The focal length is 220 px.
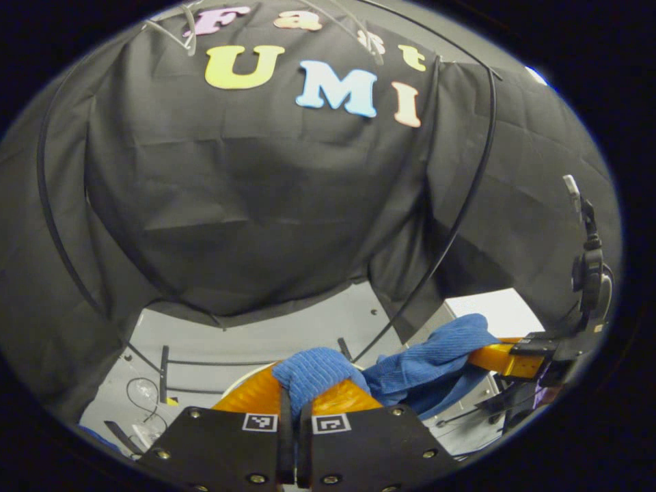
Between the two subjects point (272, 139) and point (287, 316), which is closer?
point (272, 139)

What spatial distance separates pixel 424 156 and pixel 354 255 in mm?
756

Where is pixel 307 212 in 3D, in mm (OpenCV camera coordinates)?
(-81, -156, 890)

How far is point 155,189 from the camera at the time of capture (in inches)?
23.70

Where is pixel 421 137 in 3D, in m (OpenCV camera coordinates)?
(0.539, -0.659, 0.974)

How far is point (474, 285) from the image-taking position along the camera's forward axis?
102.2 centimetres

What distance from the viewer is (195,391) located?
61.4cm

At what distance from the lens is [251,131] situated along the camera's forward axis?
0.65 meters

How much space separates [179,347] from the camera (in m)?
0.78

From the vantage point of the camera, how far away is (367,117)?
0.81m

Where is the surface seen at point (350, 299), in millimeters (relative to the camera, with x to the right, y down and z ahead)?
(142, 356, 1249)

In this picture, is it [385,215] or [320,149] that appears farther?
[385,215]

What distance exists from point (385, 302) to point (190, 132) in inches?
54.19

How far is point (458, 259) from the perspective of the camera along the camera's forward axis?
3.548 ft

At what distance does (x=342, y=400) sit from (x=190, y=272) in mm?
969

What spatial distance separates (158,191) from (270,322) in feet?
2.87

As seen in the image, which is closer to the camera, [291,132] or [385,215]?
[291,132]

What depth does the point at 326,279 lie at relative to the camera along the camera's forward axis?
118.1cm

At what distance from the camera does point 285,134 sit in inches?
27.88

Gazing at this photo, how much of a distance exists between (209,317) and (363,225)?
0.97m

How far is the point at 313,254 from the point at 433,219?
0.70 m
